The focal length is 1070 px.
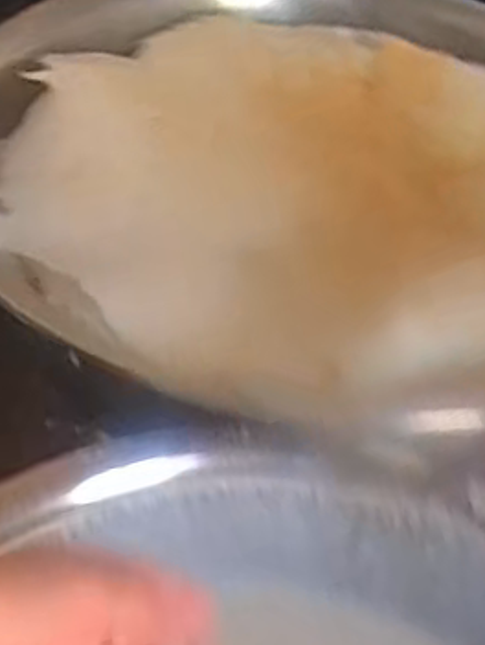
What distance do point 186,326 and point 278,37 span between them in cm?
46.9

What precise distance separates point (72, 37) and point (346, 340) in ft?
1.484

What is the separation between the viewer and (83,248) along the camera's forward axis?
0.818 m

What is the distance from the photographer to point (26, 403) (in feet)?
5.644

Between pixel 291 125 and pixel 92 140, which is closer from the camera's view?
pixel 92 140

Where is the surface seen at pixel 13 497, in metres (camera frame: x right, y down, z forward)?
(-0.147, 0.112, 0.693)

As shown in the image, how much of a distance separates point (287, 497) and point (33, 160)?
0.386 metres

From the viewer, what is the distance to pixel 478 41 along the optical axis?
43.40 inches

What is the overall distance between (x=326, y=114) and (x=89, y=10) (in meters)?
0.259

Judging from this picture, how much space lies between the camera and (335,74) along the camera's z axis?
3.620 ft

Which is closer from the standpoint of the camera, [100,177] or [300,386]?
[300,386]

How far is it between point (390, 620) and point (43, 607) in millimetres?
424

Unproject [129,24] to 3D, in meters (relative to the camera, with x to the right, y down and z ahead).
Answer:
(-0.116, -0.305, 1.089)

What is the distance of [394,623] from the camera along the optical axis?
2.521ft

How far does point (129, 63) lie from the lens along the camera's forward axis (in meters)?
1.057

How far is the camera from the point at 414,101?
108.5cm

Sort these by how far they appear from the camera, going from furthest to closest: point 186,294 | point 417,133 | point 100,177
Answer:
point 417,133, point 100,177, point 186,294

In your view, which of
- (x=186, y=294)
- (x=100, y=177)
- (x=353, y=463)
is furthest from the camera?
(x=100, y=177)

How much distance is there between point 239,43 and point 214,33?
2.9cm

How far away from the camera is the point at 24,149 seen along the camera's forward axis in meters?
0.941

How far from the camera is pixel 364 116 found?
1.088 metres

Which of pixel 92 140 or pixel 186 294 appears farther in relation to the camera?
pixel 92 140

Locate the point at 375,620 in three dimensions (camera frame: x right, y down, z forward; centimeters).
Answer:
(9.6, 21.3, 77.3)
